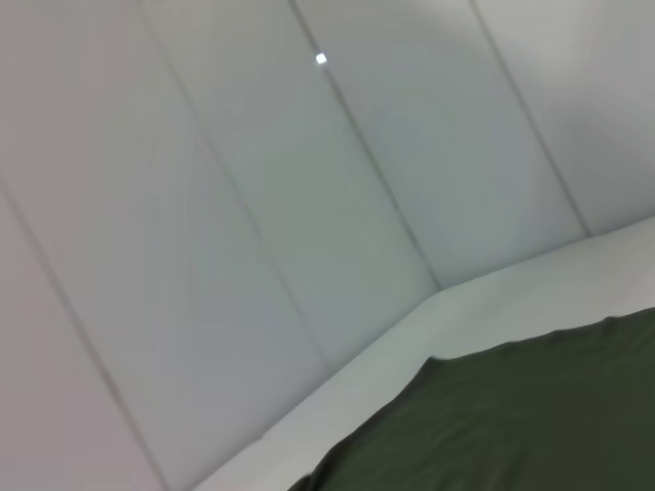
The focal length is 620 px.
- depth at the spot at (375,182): 1.438 m
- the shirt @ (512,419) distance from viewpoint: 0.599 m
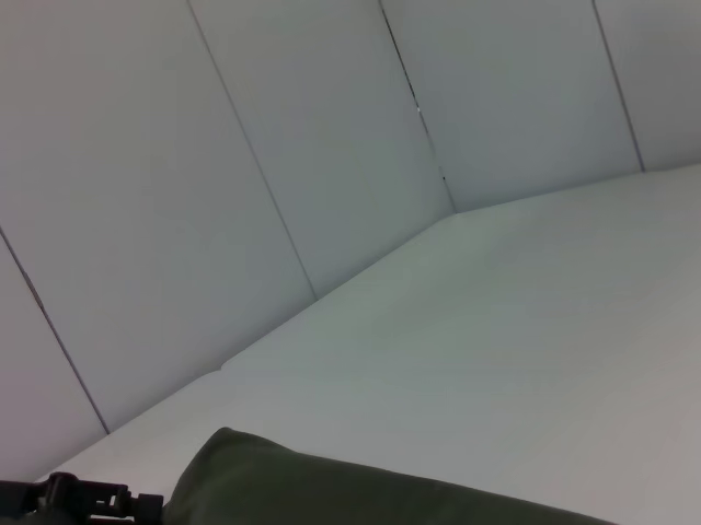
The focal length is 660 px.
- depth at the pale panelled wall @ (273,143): 1.067 m
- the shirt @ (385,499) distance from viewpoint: 0.452 m
